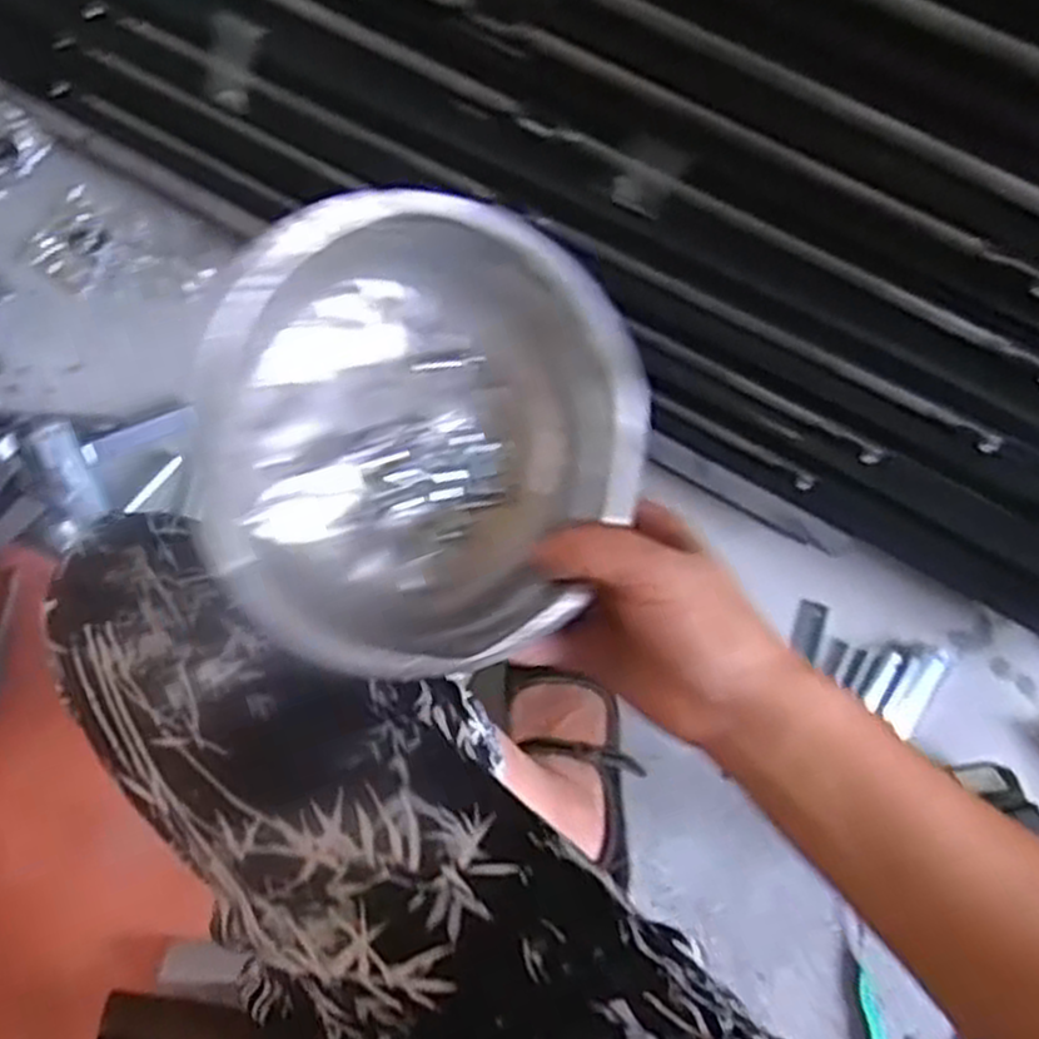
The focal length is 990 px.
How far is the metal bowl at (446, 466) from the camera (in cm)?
41.2
